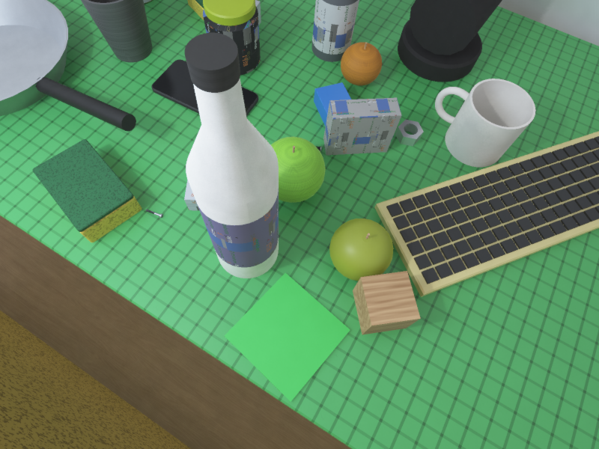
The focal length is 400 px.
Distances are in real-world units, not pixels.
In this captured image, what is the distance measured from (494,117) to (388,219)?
238 millimetres

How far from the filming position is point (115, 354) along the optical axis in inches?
50.19

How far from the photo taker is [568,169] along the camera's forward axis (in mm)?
552

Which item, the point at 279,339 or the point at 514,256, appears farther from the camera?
the point at 514,256

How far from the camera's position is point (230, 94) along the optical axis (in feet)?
0.790

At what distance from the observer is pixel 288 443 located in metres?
1.190

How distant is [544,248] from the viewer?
0.511 m

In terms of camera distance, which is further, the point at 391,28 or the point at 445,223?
the point at 391,28

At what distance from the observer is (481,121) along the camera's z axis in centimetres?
50.0

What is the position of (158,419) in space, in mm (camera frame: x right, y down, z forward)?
(-428, 592, 1201)

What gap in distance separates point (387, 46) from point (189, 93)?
337 millimetres

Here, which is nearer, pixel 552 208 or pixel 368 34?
pixel 552 208

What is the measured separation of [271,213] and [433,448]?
11.70 inches

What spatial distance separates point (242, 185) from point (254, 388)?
3.612 ft

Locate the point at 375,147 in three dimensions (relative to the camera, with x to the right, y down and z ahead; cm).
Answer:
(10.7, -10.9, 55.6)

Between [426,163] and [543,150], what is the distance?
0.170m

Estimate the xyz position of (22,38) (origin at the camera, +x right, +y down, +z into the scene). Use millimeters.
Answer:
(-440, -295, 628)

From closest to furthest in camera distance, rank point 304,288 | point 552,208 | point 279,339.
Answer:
point 279,339
point 304,288
point 552,208

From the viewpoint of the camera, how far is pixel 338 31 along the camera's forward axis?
593 millimetres

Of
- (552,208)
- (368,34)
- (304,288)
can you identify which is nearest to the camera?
(304,288)

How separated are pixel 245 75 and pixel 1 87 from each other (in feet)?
1.174

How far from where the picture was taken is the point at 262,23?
0.675 meters

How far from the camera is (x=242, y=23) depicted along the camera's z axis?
54.1cm
